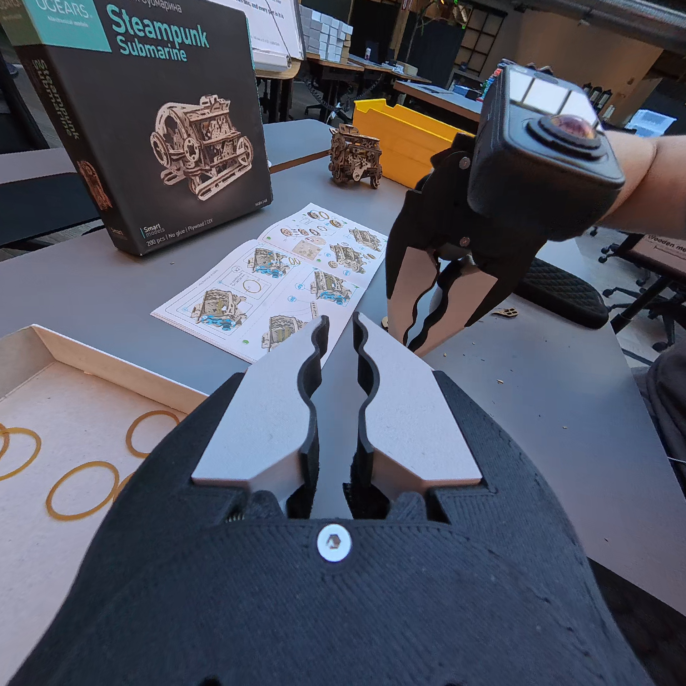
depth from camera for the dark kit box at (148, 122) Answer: 23.1 cm or so.
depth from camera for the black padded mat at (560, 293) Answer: 41.2 cm or so.
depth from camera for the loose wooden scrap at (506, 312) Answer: 36.9 cm or so.
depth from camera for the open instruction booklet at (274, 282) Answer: 29.0 cm or so.
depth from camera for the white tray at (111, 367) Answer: 17.1 cm or so.
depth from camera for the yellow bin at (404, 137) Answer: 56.0 cm or so.
